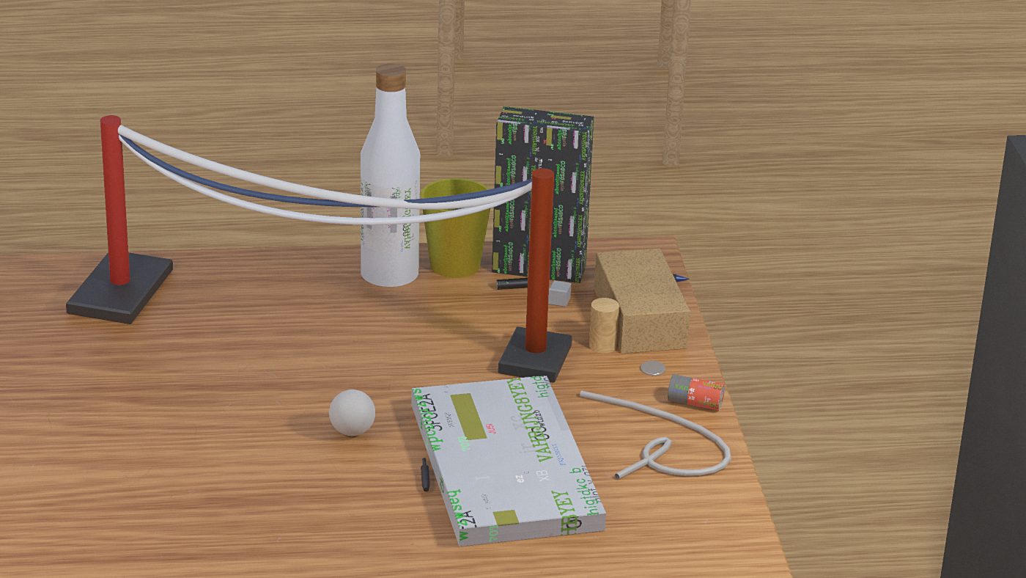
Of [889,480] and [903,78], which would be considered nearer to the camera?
[889,480]

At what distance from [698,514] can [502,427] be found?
0.204 m

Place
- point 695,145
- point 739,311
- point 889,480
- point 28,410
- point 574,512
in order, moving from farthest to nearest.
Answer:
point 695,145, point 739,311, point 889,480, point 28,410, point 574,512

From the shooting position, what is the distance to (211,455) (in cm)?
220.7

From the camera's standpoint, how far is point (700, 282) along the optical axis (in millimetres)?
3710

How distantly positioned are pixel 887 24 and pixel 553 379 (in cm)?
240.9

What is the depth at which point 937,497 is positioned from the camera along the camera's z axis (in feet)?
10.622

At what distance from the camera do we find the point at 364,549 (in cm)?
209.3

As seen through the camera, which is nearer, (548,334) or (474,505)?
(474,505)

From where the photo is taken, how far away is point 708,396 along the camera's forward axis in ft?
7.495

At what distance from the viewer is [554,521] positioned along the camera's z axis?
2108mm

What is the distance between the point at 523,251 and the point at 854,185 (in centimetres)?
161.8

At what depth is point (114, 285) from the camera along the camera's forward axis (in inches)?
95.79

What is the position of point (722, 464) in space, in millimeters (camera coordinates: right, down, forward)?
(192, 161, 2210)

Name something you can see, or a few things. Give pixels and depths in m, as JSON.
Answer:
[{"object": "bottle", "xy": [390, 180], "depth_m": 2.415}, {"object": "coin", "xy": [652, 368], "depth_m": 2.355}]

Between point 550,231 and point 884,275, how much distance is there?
155.9 cm

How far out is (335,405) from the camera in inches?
87.50

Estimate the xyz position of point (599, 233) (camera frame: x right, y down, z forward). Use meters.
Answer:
(0.137, -0.088, 3.833)
